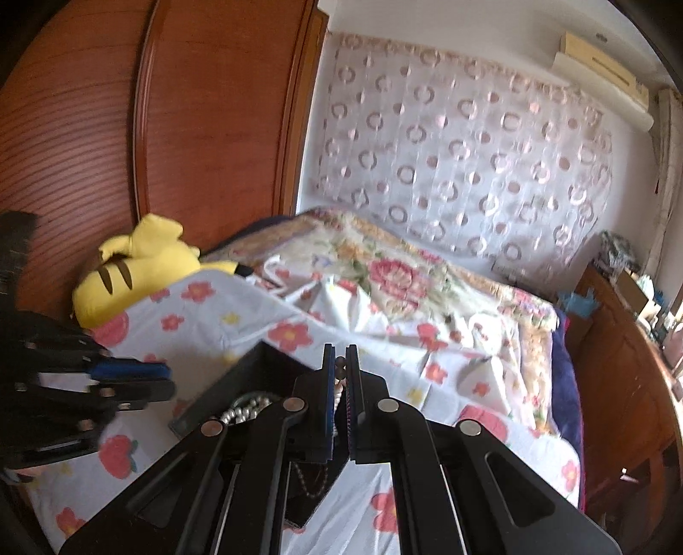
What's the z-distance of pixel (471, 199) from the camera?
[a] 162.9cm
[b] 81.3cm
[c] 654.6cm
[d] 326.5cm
a
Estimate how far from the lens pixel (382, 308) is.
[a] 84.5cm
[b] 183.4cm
a
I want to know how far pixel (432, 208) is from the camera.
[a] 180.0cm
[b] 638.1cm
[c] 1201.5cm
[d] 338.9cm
a
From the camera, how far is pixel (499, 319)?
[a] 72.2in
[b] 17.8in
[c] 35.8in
c
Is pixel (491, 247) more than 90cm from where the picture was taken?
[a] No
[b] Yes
b
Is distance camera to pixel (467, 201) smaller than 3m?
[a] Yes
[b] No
a
